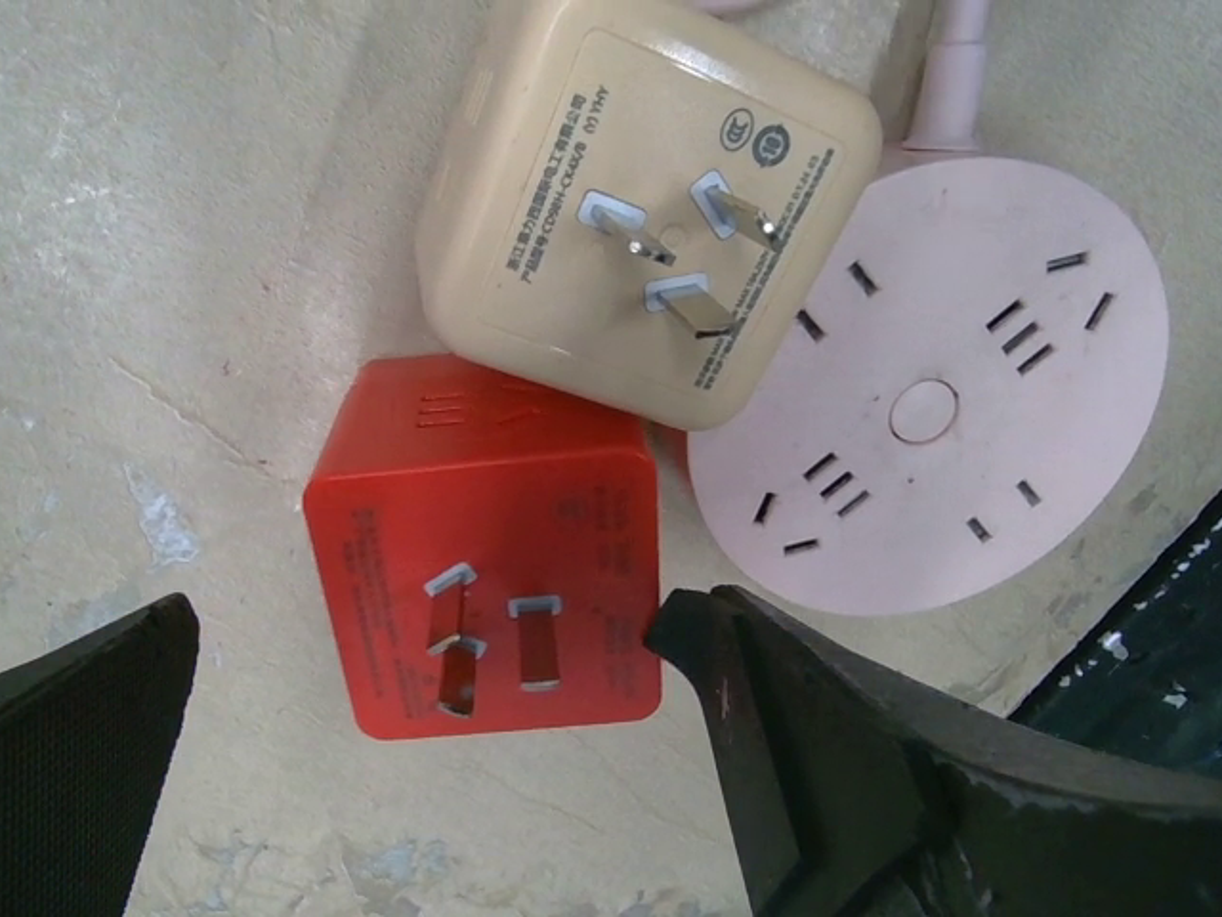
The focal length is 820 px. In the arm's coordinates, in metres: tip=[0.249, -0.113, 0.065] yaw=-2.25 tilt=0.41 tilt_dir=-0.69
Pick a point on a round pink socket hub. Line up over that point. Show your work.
Round pink socket hub: pixel (928, 444)
Going straight down, the gripper lands at: (455, 600)
Error right in the picture ~ 0.099 m
Error up in the picture ~ 0.018 m
Picture right, in the arm's axes = (cos(yaw), sin(yaw)) = (cos(-2.25), sin(-2.25)) = (-0.628, -0.778)
Picture up, in the arm's axes = (-sin(yaw), cos(yaw)) = (0.778, -0.628)
Move = error right * picture right + error up * picture up = 0.099 * (-0.628, -0.778) + 0.018 * (0.778, -0.628) = (-0.048, -0.088) m
Goal = tip + move = (0.249, -0.113) + (-0.048, -0.088) = (0.201, -0.201) m
Distance to move = sqrt((-0.048)**2 + (-0.088)**2) = 0.100 m
Already lined up (within 0.02 m)? 0.100 >= 0.02, so no
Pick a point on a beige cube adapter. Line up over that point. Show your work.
Beige cube adapter: pixel (657, 161)
Going straight down, the gripper lands at: (455, 600)
Error right in the picture ~ 0.029 m
Error up in the picture ~ 0.075 m
Picture right, in the arm's axes = (cos(yaw), sin(yaw)) = (cos(-2.25), sin(-2.25)) = (-0.628, -0.778)
Picture up, in the arm's axes = (-sin(yaw), cos(yaw)) = (0.778, -0.628)
Move = error right * picture right + error up * picture up = 0.029 * (-0.628, -0.778) + 0.075 * (0.778, -0.628) = (0.040, -0.070) m
Goal = tip + move = (0.249, -0.113) + (0.040, -0.070) = (0.289, -0.183) m
Distance to move = sqrt(0.040**2 + (-0.070)**2) = 0.081 m
Already lined up (within 0.02 m)? 0.081 >= 0.02, so no
